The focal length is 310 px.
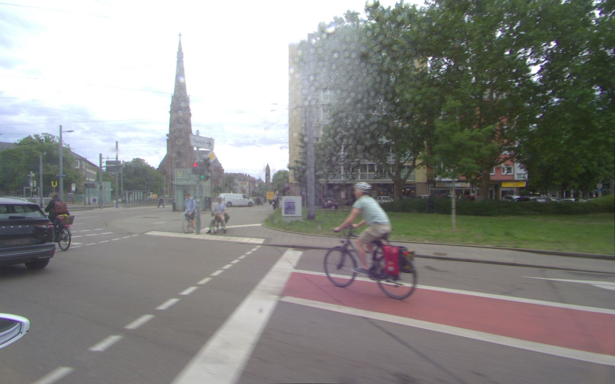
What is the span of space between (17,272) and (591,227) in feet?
75.9

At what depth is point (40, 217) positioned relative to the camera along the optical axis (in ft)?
20.8

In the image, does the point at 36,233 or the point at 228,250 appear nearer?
the point at 36,233

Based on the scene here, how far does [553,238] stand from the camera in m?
12.6

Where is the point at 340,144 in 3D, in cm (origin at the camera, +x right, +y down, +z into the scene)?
(388, -615, 3731)

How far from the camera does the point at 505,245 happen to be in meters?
9.95

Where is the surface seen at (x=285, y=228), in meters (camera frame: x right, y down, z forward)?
(-1.05, 1.39, 15.04)

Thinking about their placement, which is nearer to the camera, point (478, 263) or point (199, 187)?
point (478, 263)

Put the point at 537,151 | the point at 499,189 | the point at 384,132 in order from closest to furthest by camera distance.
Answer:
the point at 537,151 < the point at 384,132 < the point at 499,189

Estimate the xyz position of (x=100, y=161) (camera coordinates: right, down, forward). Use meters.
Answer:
(-27.38, -4.63, 41.57)

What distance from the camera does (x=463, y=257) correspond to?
8318mm

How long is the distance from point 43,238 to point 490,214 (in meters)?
26.3

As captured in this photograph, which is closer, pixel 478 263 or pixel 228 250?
pixel 478 263

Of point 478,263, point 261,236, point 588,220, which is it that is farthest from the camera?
point 588,220

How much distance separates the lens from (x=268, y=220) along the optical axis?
1872 cm

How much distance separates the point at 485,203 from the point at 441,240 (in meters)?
17.3

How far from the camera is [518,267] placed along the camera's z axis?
748cm

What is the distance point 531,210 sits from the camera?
25.0 m

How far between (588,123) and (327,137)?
2439cm

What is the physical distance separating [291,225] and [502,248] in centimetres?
924

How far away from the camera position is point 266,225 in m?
16.3

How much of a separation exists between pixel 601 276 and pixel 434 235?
19.2ft

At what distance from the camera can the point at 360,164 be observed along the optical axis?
38360 millimetres
